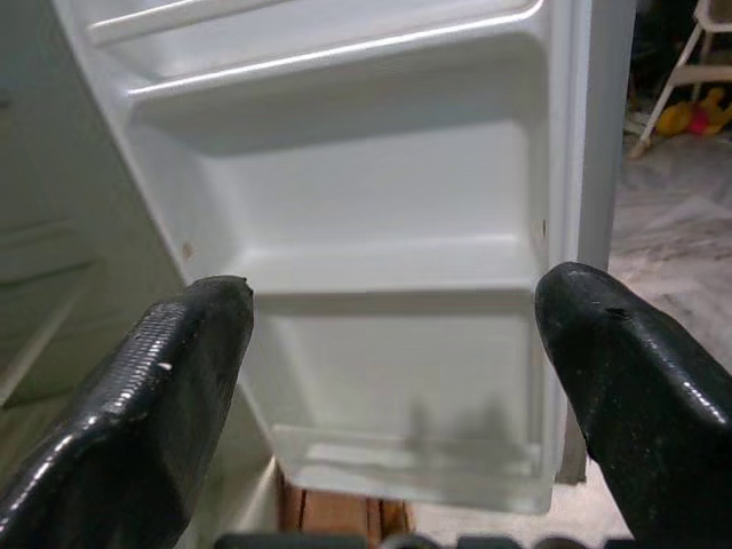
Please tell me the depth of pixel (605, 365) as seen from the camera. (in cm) 7.8 cm
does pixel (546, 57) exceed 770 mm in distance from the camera no
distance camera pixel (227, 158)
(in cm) 44.7 cm
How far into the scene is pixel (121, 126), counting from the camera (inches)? 15.8 in
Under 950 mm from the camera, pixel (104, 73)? yes
